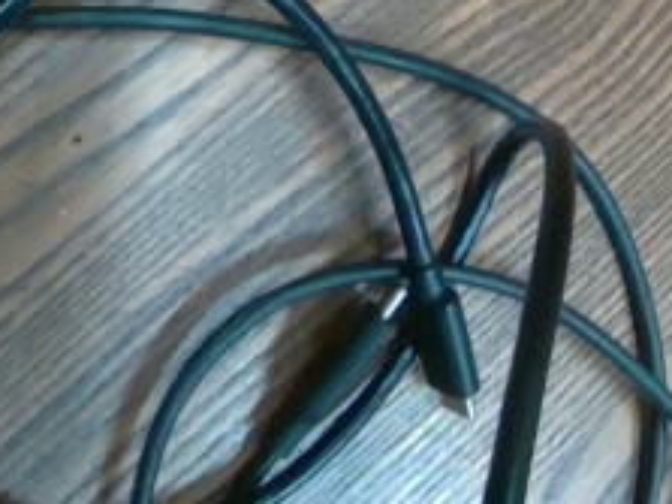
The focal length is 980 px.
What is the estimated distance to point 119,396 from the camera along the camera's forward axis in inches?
7.35

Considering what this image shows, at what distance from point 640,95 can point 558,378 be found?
0.213ft

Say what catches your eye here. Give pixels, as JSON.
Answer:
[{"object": "tangled cables", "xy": [432, 291]}]

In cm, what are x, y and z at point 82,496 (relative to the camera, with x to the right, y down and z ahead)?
(-4.8, 4.6, 18.8)

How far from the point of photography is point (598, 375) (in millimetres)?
228

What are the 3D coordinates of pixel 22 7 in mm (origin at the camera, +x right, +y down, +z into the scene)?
(-53, -41, 161)

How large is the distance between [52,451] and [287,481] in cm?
4.6

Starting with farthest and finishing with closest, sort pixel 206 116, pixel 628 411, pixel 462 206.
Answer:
pixel 628 411 > pixel 462 206 > pixel 206 116

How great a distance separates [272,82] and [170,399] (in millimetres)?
63

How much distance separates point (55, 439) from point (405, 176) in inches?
3.24

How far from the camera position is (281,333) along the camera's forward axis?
0.645 ft

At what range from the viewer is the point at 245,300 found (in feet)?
0.631

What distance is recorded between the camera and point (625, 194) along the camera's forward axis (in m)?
0.221

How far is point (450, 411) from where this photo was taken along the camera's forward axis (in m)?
0.215

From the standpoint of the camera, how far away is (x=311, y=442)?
20.3 cm

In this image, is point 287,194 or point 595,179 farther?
point 595,179

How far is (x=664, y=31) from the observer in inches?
8.51

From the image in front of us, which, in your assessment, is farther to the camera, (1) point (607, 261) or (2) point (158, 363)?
(1) point (607, 261)
